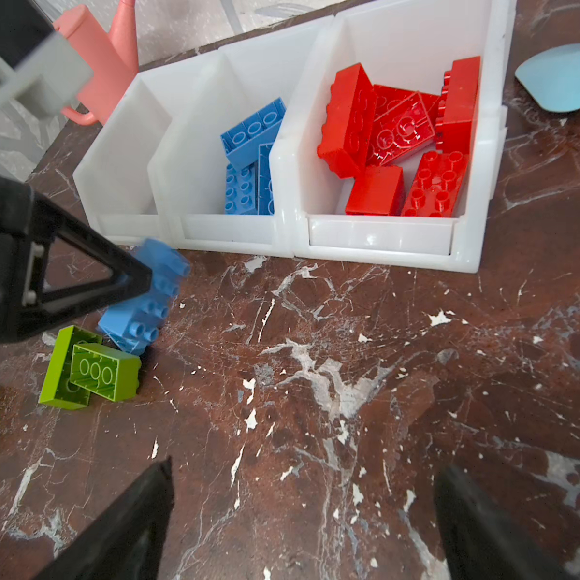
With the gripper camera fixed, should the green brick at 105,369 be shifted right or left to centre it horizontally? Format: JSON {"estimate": "right"}
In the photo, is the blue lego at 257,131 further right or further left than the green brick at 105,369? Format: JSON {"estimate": "right"}
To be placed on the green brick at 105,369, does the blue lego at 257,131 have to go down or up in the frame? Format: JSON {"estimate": "down"}
